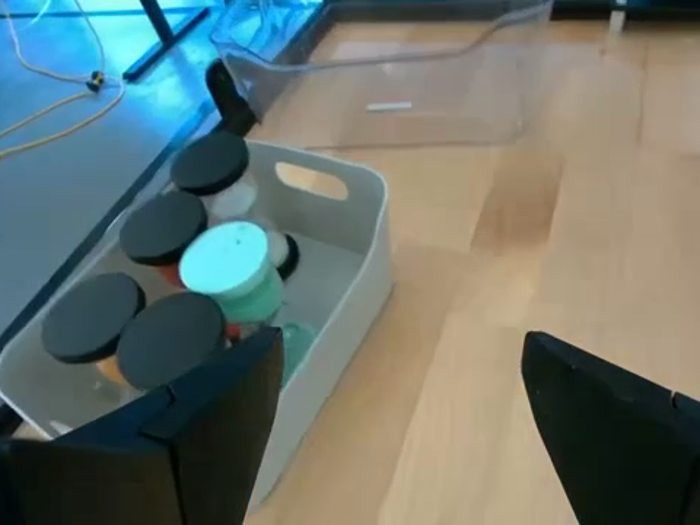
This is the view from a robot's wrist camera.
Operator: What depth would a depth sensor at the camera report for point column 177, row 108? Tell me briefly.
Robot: 230.5 cm, roughly.
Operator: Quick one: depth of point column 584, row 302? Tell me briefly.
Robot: That's 27.8 cm.
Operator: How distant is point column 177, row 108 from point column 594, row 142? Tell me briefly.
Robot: Roughly 229.6 cm in a straight line.
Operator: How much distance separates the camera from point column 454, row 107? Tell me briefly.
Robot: The depth is 35.9 cm.
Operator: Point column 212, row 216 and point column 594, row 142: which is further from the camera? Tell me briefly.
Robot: I think point column 594, row 142.
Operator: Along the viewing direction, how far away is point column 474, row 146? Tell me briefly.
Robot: Its depth is about 38.6 cm.
